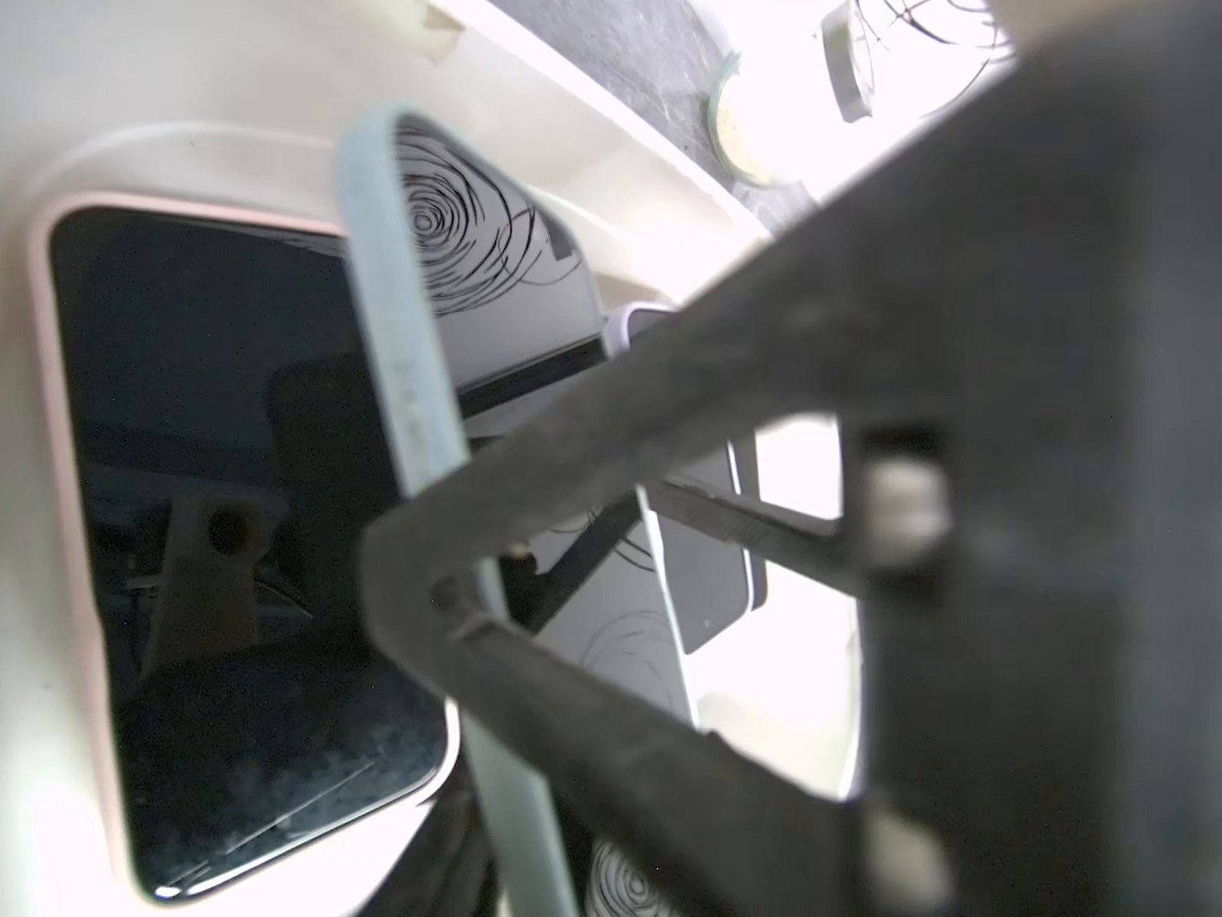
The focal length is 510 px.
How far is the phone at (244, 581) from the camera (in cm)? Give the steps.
Physical span ≈ 14.8 cm
Opposite edges: (152, 198), (307, 842)
Apparent span = sqrt((307 - 152)^2 + (842 - 198)^2) = 662 px
Depth = focal length * physical span / apparent span = 510 * 14.8 / 662 = 11.4 cm
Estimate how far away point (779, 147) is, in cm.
38.0
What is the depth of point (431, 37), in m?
0.131
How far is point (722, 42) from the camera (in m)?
0.438
